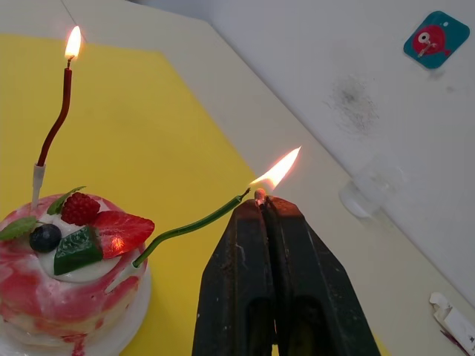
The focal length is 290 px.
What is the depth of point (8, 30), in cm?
38.0
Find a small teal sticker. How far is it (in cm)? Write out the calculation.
Location: (437, 35)
Endpoints: (419, 25), (452, 53)
Apparent size = √((452 - 419)² + (53 - 25)²) = 43 px
Actual size ≈ 7.3 cm
Distance from the camera = focal length · actual size / apparent size = 290 · 7.3 / 43 = 49.2 cm
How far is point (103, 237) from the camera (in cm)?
15.9
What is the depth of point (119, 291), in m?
0.161
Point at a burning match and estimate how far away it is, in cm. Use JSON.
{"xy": [260, 194], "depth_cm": 10.1}
